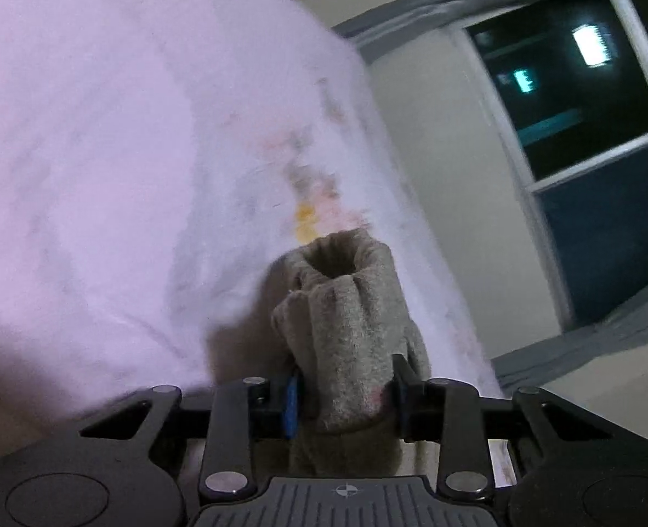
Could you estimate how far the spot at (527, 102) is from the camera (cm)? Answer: 153.7 cm.
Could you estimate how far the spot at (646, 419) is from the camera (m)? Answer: 1.451 m.
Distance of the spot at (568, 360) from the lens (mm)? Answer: 1650 mm.
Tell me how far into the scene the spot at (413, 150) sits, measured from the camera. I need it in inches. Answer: 63.4 in.
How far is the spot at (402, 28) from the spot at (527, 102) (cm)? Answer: 64.1 cm.
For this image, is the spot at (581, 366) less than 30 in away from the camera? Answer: No.
